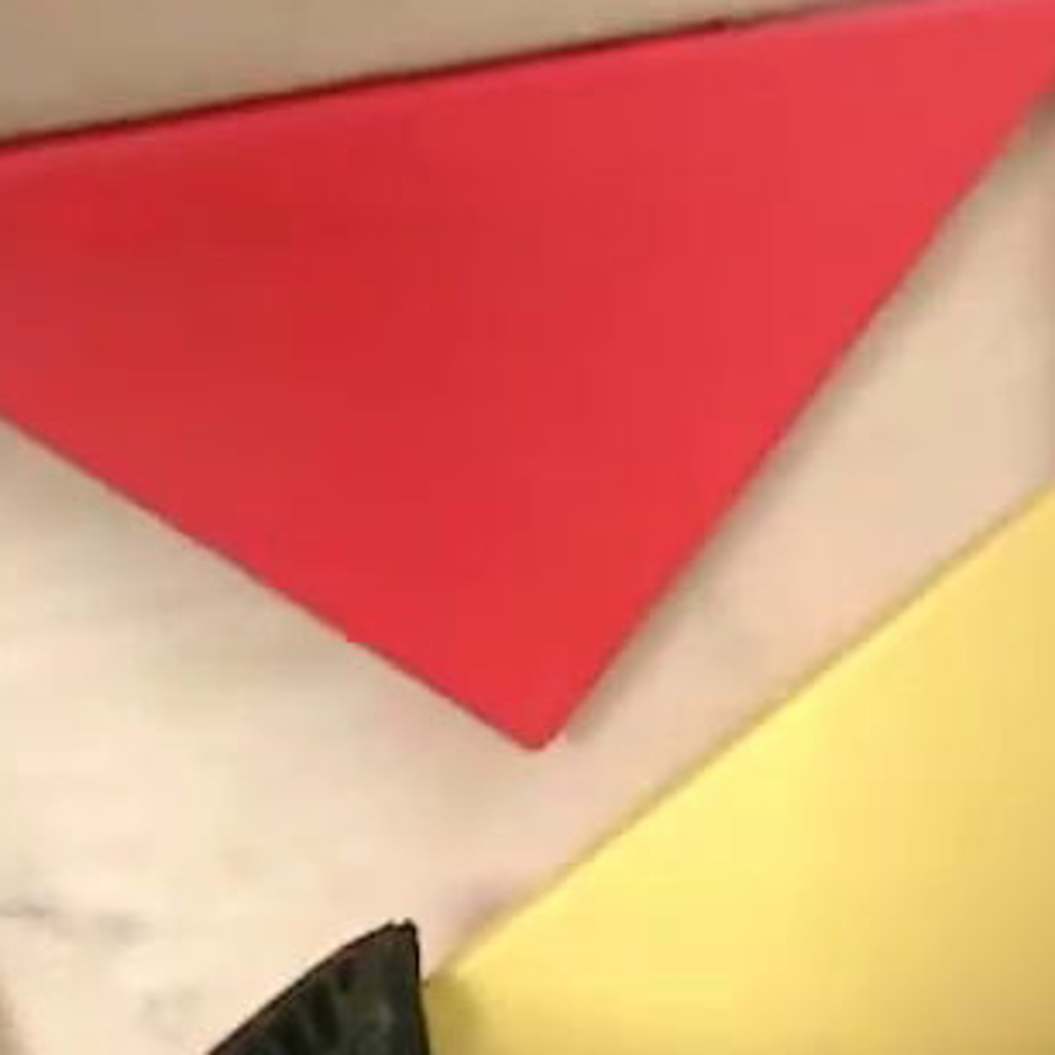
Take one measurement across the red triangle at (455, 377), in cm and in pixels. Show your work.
Physical size ≈ 5.1 cm
Edges: (406, 78), (514, 736)
Size in pixels = sqrt((514 - 406)^2 + (736 - 78)^2) = 667 px
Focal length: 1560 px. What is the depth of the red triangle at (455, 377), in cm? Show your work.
Distance = focal length * physical size / size in pixels = 1560 * 5.1 / 667 = 11.9 cm
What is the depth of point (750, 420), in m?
0.124
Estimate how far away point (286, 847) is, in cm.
13.8
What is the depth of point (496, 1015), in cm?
12.0
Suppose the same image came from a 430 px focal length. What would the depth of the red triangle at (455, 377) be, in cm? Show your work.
Distance = focal length * physical size / size in pixels = 430 * 5.1 / 667 = 3.3 cm
